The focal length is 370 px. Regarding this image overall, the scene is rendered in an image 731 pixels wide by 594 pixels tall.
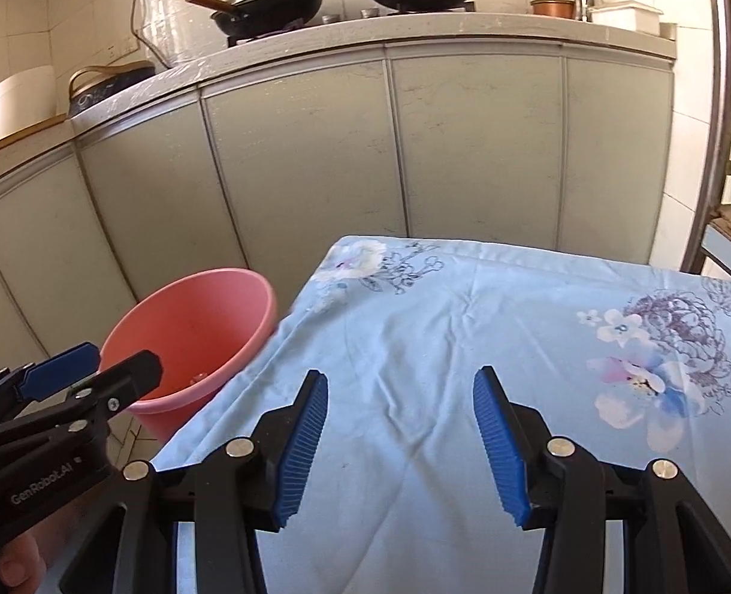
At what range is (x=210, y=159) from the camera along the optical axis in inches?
28.19

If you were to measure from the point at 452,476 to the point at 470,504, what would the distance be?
0.023m

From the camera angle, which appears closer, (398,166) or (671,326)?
(671,326)

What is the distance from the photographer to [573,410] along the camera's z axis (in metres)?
0.220

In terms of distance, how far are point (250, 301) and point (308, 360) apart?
15.8 centimetres

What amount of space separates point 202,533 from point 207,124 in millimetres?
802

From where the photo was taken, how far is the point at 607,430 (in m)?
0.199

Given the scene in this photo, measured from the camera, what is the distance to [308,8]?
0.748 metres

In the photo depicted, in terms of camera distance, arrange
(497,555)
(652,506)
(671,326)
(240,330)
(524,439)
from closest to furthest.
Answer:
(652,506), (524,439), (497,555), (671,326), (240,330)

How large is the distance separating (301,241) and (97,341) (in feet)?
1.886

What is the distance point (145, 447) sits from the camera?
788mm

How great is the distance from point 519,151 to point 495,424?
2.609ft

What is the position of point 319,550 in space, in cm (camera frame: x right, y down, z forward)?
(-3.0, 14.6, 17.6)

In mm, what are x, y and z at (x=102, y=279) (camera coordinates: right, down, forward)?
(-675, -36, 765)

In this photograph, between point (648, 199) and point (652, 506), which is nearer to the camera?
point (652, 506)

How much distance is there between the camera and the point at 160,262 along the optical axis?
2.802 ft

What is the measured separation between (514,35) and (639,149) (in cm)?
46.2

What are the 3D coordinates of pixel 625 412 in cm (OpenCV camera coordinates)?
(18.2, 8.5, 20.5)

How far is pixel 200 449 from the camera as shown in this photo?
0.233 metres

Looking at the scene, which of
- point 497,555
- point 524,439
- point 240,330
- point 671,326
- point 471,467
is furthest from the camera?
point 240,330

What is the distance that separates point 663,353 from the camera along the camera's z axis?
0.231 m

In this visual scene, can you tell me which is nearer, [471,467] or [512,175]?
[471,467]

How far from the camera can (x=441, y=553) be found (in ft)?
0.539
